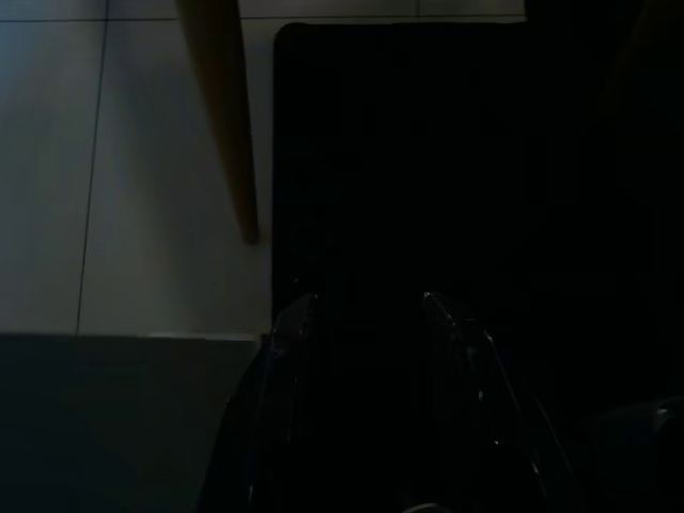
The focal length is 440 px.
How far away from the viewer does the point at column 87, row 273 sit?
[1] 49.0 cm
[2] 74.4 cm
2
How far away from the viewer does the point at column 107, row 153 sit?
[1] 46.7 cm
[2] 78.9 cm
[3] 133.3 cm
2
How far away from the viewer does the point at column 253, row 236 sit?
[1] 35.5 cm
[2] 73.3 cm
2
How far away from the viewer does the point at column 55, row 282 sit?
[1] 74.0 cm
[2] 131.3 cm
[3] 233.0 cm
1
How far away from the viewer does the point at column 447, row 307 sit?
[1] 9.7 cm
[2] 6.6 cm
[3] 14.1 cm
1
